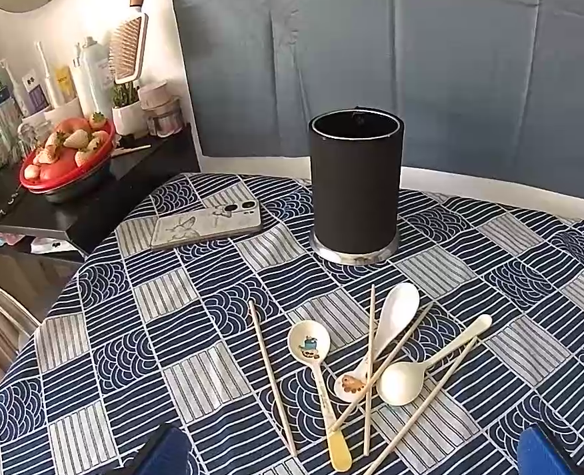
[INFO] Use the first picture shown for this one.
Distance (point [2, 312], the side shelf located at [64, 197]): 26.2 centimetres.
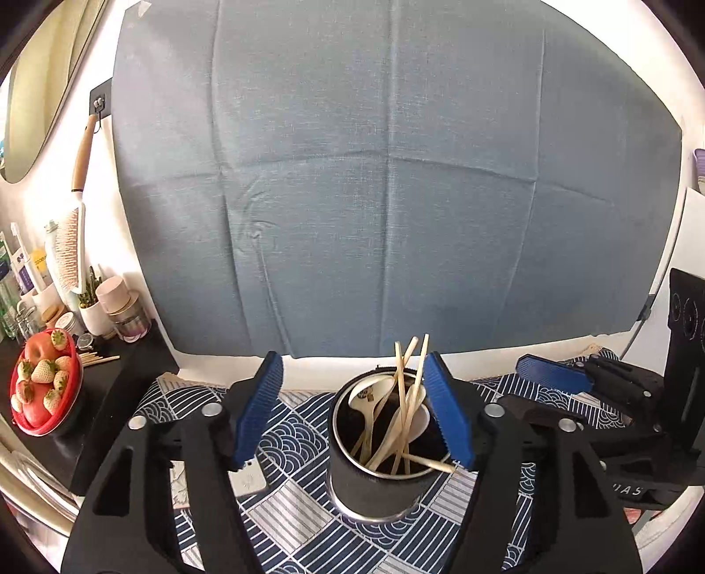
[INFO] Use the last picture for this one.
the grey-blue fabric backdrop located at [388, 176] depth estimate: 28.1 centimetres.
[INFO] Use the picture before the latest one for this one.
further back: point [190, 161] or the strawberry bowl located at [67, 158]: Point [190, 161].
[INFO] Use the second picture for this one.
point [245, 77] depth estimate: 21.3 centimetres.
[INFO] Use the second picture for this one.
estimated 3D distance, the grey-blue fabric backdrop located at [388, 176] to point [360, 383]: 21.4 centimetres.
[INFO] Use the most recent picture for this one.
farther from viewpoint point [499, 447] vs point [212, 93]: Point [212, 93].
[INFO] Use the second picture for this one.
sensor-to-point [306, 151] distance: 26.5 centimetres.
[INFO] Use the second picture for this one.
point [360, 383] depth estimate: 20.8 centimetres.
